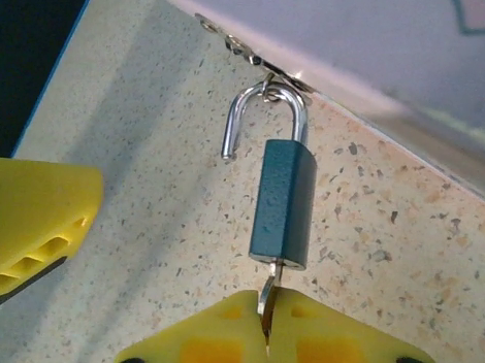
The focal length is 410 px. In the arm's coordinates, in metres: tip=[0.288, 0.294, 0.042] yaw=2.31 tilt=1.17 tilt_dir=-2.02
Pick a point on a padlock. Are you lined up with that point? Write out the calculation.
Padlock: at (283, 203)
Where the gripper would land if it went straight down: (350, 334)
Offset right in the picture ≈ 0.017 m (measured parallel to the ground, though from here the point appears left of the landing spot)
Offset up in the picture ≈ 0.017 m
Picture right, in the arm's axes = (cos(yaw), sin(yaw)) = (cos(2.31), sin(2.31)) = (-0.674, 0.739)
Picture up, in the arm's axes = (-sin(yaw), cos(yaw)) = (-0.739, -0.674)
Move = offset right · picture right + offset up · picture up = 0.017 · (-0.674, 0.739) + 0.017 · (-0.739, -0.674) = (-0.024, 0.001) m
New position = tip + move = (0.288, 0.294) + (-0.024, 0.001) = (0.264, 0.295) m
Length of the move = √((-0.024)² + 0.001²) = 0.024 m
Lined up (within 0.02 m)? 0.024 ≥ 0.02, so no
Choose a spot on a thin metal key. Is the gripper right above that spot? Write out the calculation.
Thin metal key: at (271, 290)
Where the gripper would land if it went straight down: (350, 334)
Offset right in the picture ≈ 0.008 m (measured parallel to the ground, though from here the point appears left of the landing spot)
Offset up in the picture ≈ 0.002 m
Picture right, in the arm's axes = (cos(yaw), sin(yaw)) = (cos(2.31), sin(2.31)) = (-0.674, 0.739)
Picture up, in the arm's axes = (-sin(yaw), cos(yaw)) = (-0.739, -0.674)
Move = offset right · picture right + offset up · picture up = 0.008 · (-0.674, 0.739) + 0.002 · (-0.739, -0.674) = (-0.007, 0.005) m
New position = tip + move = (0.288, 0.294) + (-0.007, 0.005) = (0.281, 0.299) m
Length of the move = √((-0.007)² + 0.005²) = 0.009 m
Lined up (within 0.02 m)? 0.009 < 0.02, so yes
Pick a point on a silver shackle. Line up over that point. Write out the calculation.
Silver shackle: at (299, 118)
Where the gripper would land if it went straight down: (350, 334)
Offset right in the picture ≈ 0.019 m (measured parallel to the ground, though from here the point appears left of the landing spot)
Offset up in the picture ≈ 0.042 m
Picture right, in the arm's axes = (cos(yaw), sin(yaw)) = (cos(2.31), sin(2.31)) = (-0.674, 0.739)
Picture up, in the arm's axes = (-sin(yaw), cos(yaw)) = (-0.739, -0.674)
Move = offset right · picture right + offset up · picture up = 0.019 · (-0.674, 0.739) + 0.042 · (-0.739, -0.674) = (-0.044, -0.014) m
New position = tip + move = (0.288, 0.294) + (-0.044, -0.014) = (0.244, 0.280) m
Length of the move = √((-0.044)² + (-0.014)²) = 0.046 m
Lined up before the move (within 0.02 m)? 0.046 ≥ 0.02, so no
